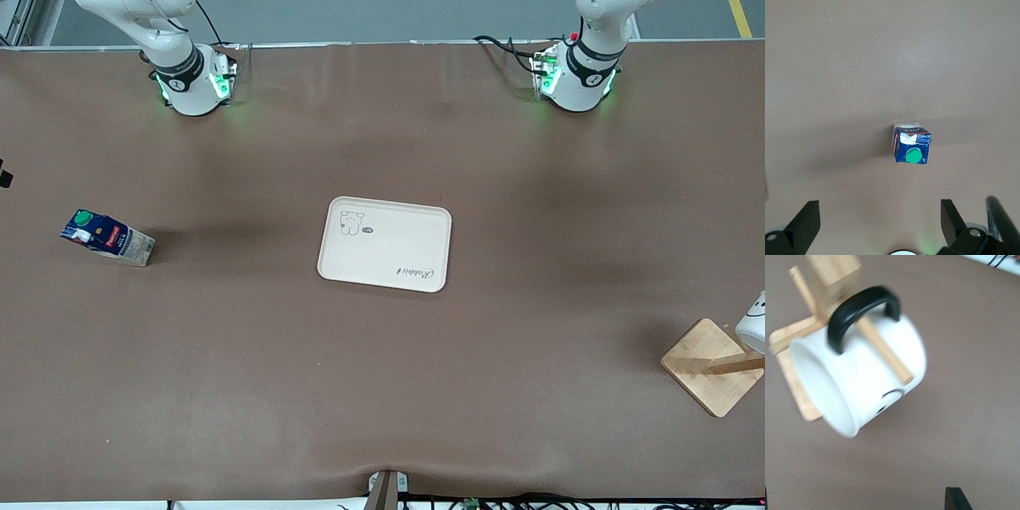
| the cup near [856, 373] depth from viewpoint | 22.4 cm. |
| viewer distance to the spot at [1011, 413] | 57.4 cm. |
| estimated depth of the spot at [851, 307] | 20.3 cm. |
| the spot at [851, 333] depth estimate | 22.7 cm. |
